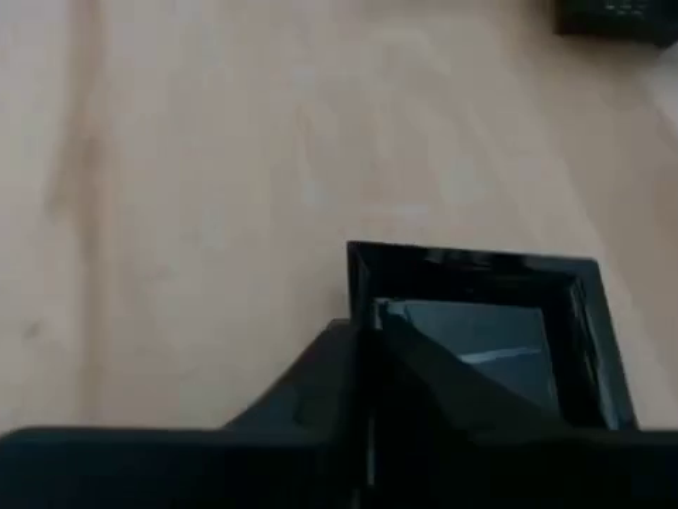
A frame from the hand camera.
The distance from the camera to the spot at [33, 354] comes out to 10.4 centimetres.
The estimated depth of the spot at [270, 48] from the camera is 15.5 centimetres.
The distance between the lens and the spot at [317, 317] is 11.6 centimetres.
